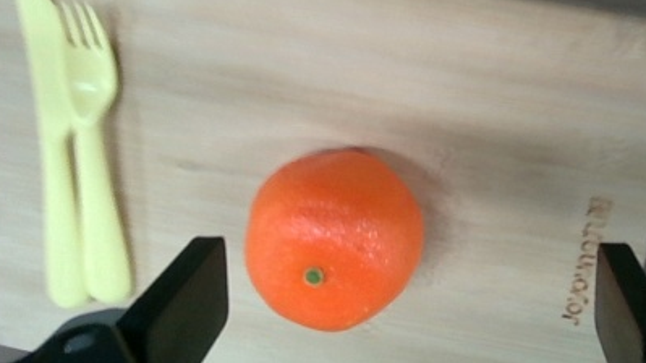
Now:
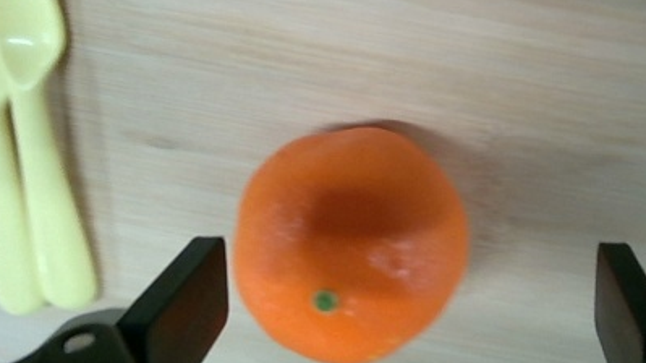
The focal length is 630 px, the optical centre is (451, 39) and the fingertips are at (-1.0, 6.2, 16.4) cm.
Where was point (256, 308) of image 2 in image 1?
[262, 283]
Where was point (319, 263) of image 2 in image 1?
[310, 248]
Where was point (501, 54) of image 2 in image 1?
[447, 94]
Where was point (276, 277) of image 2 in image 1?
[277, 259]
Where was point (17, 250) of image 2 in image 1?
[69, 254]
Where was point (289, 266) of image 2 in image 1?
[287, 250]
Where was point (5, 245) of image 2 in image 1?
[61, 250]
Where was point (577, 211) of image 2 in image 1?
[510, 216]
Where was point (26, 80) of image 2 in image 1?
[87, 117]
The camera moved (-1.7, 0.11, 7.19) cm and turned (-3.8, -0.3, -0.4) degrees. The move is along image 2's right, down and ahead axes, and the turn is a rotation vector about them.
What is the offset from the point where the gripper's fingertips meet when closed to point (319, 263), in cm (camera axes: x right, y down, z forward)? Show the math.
Match in image 1: (310, 248)
Lens distortion: small
Without the rotation = (310, 248) rotated by (3.8, 0.3, 0.4) degrees = (315, 201)
Shift in y = 201 - 263 = -62 px
Pixels from centre = 201 - 39 = 162 px
Depth = (focal length · move down - pixels from centre · move ahead) / shift = (630 · 0.11 - 162 · 7.19) / (-62) = (69.3 - 1164.78) / (-62) = -1095.48 / (-62) = 17.7 cm
Right of the camera = (x - centre x) · depth / focal length = (319 - 451) · 17.7 / 630 = -3.7 cm
Down from the camera = (y - centre y) · depth / focal length = (263 - 39) · 17.7 / 630 = 6.3 cm
From the fingertips = (right, down, depth) - fingertips = (-3.7, 6.3, 17.7) - (-1.0, 6.2, 16.4) = (-2.7, 0.1, 1.3) cm
Would closing now pinch that exact spot? maybe
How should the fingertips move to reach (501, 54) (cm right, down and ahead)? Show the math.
Match in image 1: (447, 94)
Lens distortion: small
Without the rotation = (447, 94) rotated by (3.8, 0.3, 0.4) degrees = (450, 52)
Shift in x = 450 - 501 = -51 px
Pixels from centre = 450 - 451 = -1 px
Depth = (focal length · move right - pixels from centre · move ahead) / shift = (630 · (-1.7) - (-1) · 7.19) / (-51) = (-1071 - (-7.19)) / (-51) = -1063.81 / (-51) = 20.9 cm
Right of the camera = (x - centre x) · depth / focal length = (501 - 451) · 20.9 / 630 = 1.7 cm
Down from the camera = (y - centre y) · depth / focal length = (54 - 39) · 20.9 / 630 = 0.5 cm
From the fingertips = (right, down, depth) - fingertips = (1.7, 0.5, 20.9) - (-1.0, 6.2, 16.4) = (2.7, -5.7, 4.5) cm
Would closing now pinch that exact spot? no
